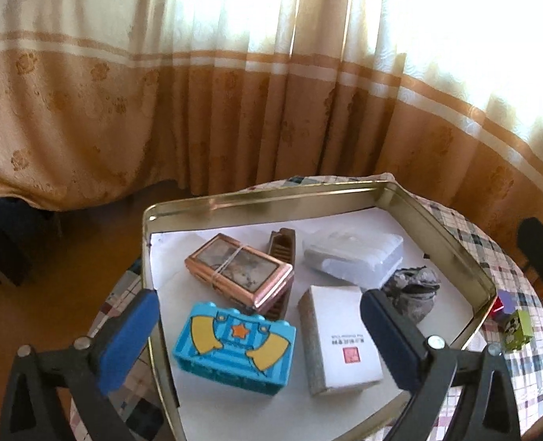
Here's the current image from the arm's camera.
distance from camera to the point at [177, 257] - 18.6 centimetres.
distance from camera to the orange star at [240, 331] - 12.5 centimetres.
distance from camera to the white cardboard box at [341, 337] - 13.4 centimetres.
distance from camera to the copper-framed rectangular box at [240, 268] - 16.1 centimetres.
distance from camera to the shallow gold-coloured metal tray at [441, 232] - 22.2 centimetres.
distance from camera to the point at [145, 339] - 8.3 centimetres.
